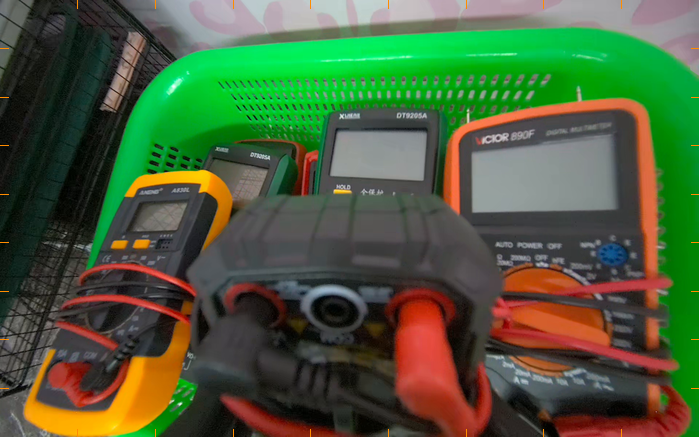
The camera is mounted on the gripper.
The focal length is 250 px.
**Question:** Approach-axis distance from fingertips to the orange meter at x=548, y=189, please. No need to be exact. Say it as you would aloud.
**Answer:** Five centimetres.

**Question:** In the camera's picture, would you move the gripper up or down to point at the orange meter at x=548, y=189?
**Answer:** Up.

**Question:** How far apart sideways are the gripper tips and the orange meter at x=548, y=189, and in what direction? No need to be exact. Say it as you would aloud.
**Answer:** Right nine centimetres.

